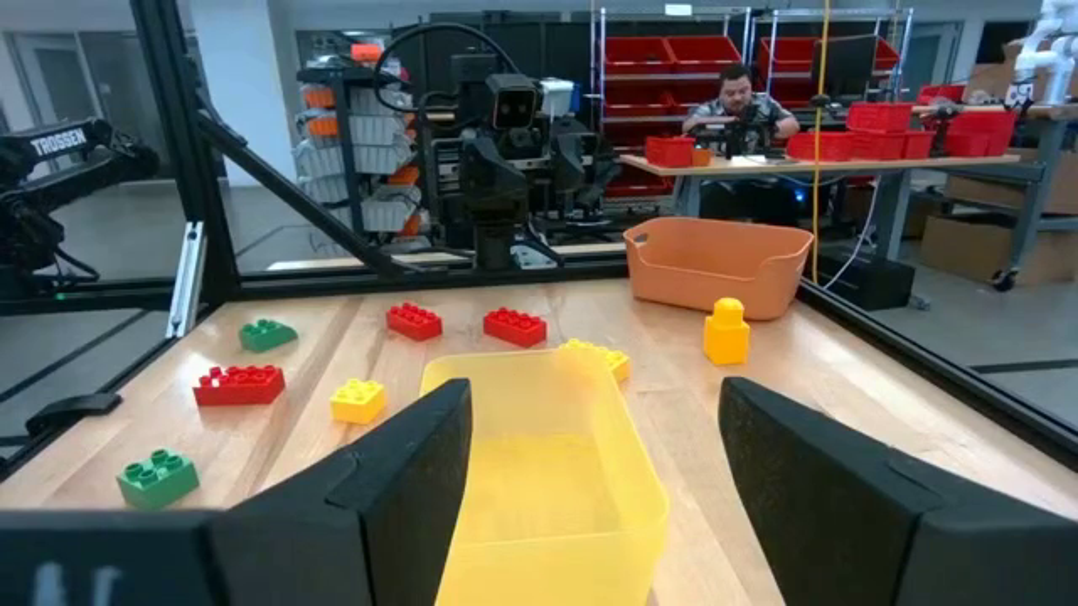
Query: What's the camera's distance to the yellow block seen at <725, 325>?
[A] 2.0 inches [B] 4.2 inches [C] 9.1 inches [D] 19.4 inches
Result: [D] 19.4 inches
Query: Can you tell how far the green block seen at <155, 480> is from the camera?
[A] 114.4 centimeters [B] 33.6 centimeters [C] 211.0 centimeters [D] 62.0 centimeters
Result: [B] 33.6 centimeters
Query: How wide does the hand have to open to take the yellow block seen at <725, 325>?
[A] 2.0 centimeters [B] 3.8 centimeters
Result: [B] 3.8 centimeters
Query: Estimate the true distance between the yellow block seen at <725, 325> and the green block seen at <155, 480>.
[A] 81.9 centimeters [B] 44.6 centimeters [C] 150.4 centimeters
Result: [B] 44.6 centimeters
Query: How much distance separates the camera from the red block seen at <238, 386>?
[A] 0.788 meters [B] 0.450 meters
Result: [B] 0.450 meters
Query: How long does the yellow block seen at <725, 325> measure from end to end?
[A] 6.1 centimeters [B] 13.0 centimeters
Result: [A] 6.1 centimeters
